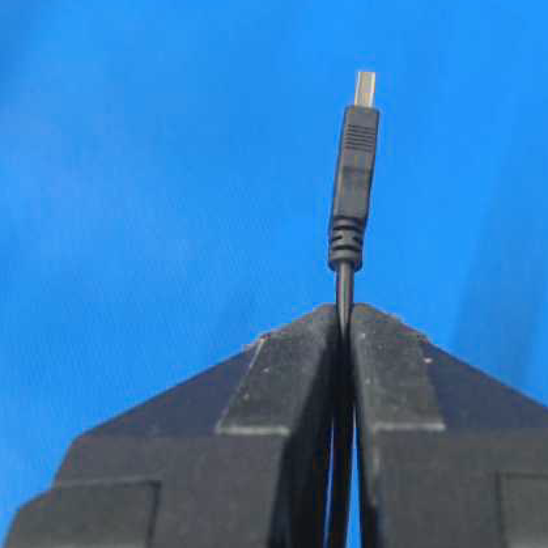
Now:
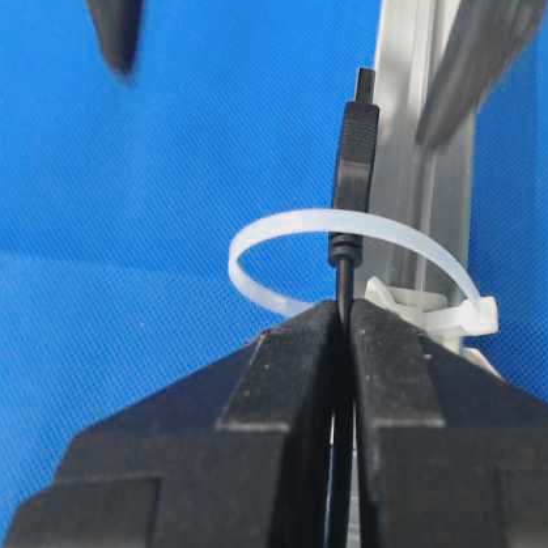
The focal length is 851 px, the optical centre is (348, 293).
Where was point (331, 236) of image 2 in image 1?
moved
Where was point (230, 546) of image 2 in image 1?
on the gripper
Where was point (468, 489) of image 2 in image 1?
on the gripper
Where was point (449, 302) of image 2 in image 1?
out of view
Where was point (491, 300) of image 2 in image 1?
out of view
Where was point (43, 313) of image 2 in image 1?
out of view
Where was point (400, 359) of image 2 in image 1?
on the gripper
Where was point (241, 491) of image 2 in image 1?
on the gripper
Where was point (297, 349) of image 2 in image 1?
on the gripper
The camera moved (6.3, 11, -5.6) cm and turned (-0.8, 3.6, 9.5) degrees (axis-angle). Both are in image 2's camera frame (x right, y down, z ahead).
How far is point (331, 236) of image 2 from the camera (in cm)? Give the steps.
Same point in image 1: it moved, so can't triangulate
Depth by eye ≈ 17.4 cm
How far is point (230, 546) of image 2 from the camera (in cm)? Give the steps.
Same point in image 1: it moves with the camera, so can't triangulate
Depth by eye ≈ 6.9 cm
